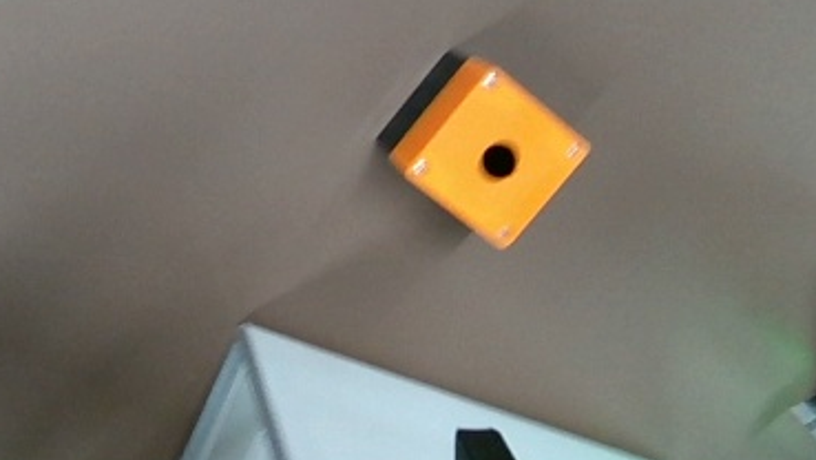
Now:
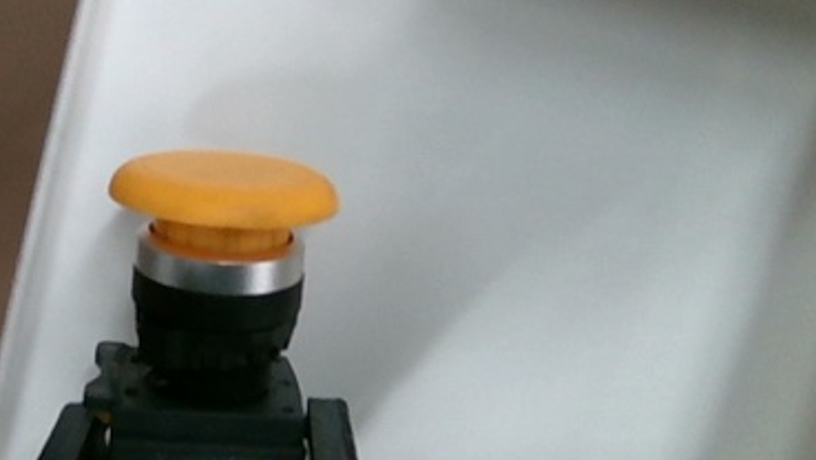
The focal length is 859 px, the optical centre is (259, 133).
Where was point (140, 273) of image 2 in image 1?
out of view
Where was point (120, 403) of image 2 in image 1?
out of view
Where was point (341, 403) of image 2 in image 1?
on the gripper
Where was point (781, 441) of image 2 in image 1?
out of view
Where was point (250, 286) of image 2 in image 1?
out of view
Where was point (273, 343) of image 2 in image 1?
out of view
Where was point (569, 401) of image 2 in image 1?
out of view
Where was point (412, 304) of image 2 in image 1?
out of view
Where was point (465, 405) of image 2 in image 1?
out of view
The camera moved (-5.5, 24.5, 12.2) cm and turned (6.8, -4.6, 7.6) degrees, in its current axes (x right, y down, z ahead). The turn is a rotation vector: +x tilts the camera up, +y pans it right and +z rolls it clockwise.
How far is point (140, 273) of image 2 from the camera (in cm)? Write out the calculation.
In image 1: out of view, so can't triangulate
Depth ≈ 14.6 cm
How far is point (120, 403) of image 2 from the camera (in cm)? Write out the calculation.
In image 1: out of view, so can't triangulate
Depth ≈ 14.0 cm
